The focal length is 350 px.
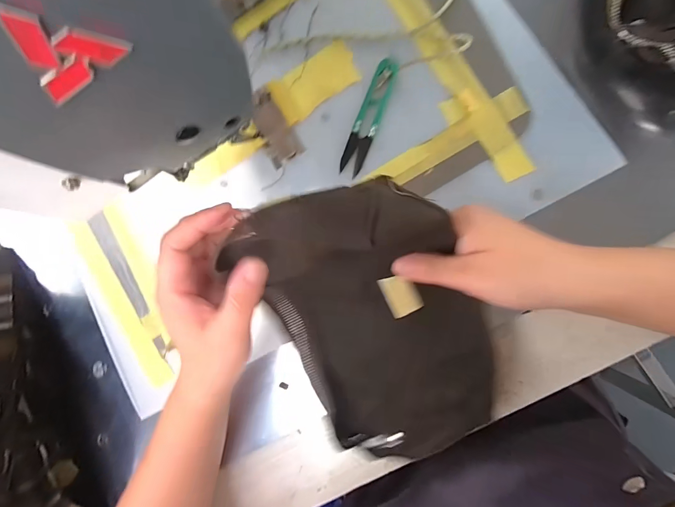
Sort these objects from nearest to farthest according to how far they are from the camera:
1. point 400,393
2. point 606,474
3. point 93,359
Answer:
point 606,474
point 400,393
point 93,359

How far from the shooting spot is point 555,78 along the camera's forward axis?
0.291 m

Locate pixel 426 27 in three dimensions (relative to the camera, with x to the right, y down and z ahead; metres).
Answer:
(0.078, -0.198, 0.308)

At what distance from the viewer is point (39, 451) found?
0.358m

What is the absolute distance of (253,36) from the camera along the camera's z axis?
34.1 centimetres

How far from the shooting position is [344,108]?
323 mm

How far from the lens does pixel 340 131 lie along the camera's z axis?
324mm

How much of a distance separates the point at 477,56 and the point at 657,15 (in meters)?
0.117

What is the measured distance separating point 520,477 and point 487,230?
16.0 cm

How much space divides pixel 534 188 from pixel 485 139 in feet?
0.187

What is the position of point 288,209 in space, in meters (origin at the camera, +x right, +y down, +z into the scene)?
(-0.025, -0.022, 0.178)

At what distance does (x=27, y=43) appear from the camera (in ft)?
0.386

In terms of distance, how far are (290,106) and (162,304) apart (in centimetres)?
21.3

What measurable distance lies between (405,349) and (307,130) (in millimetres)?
213

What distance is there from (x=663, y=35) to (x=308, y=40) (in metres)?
0.269

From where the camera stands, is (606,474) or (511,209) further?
(511,209)

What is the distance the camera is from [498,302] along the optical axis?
0.217 meters

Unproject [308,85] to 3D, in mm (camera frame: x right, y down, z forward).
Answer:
(-27, -157, 329)

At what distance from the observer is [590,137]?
11.11 inches

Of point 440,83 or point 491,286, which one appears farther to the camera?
point 440,83

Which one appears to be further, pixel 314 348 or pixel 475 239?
pixel 314 348

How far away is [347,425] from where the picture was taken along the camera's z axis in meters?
0.296

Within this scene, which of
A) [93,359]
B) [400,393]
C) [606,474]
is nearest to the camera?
[606,474]
